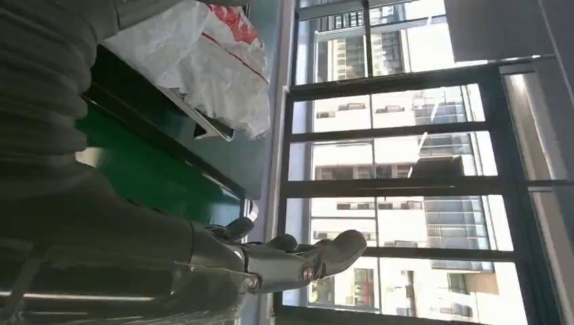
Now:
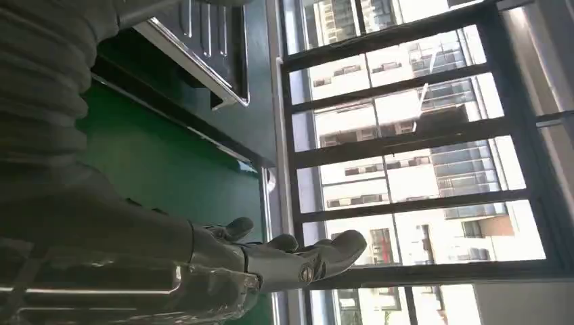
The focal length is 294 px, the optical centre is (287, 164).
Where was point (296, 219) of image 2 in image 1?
hidden
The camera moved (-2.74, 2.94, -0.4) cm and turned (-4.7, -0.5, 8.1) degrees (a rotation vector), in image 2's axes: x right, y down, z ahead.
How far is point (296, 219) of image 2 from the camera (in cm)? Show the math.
Match in image 1: hidden, so can't triangulate
Depth by eye: about 277.3 cm
